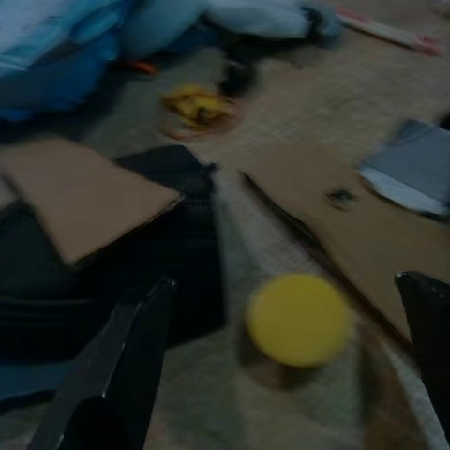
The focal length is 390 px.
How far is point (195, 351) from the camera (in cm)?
13.5
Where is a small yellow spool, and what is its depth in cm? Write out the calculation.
Pixel: (298, 319)
Endpoints: (253, 297), (345, 342)
Size in the image = √((345 − 253)² + (342 − 297)²) = 102 px
True size ≈ 3.2 cm
Distance = focal length × true size ÷ size in the image = 390 × 3.2 ÷ 102 = 12.2 cm
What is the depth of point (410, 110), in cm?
21.6
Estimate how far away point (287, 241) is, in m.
0.165
